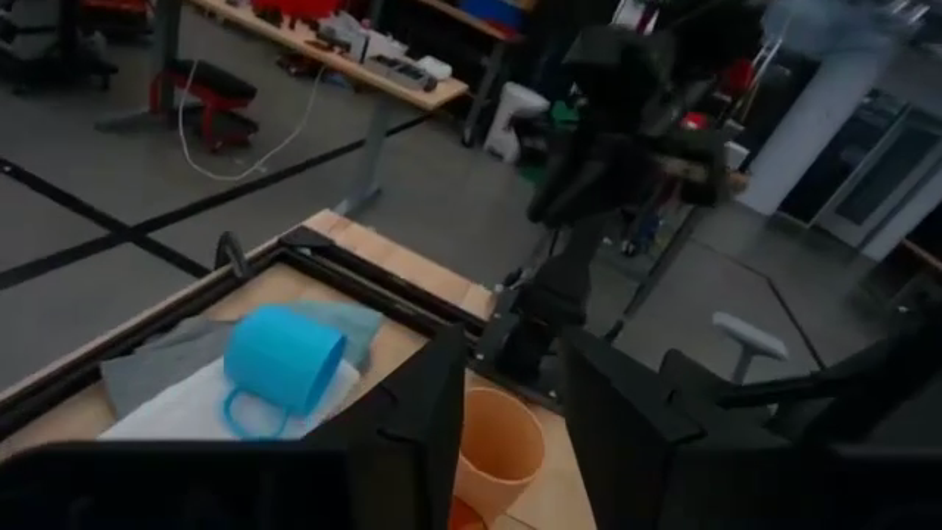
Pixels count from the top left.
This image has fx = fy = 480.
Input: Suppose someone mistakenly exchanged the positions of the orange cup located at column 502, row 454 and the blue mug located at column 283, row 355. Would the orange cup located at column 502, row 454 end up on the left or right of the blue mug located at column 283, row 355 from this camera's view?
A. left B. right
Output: A
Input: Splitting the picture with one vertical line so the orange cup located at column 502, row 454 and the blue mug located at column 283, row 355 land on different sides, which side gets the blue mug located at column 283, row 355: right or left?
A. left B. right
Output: A
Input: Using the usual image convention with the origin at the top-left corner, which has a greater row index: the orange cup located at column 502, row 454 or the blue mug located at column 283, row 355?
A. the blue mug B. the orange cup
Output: B
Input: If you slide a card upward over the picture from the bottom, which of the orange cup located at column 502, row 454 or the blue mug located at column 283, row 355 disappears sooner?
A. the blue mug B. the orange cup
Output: B
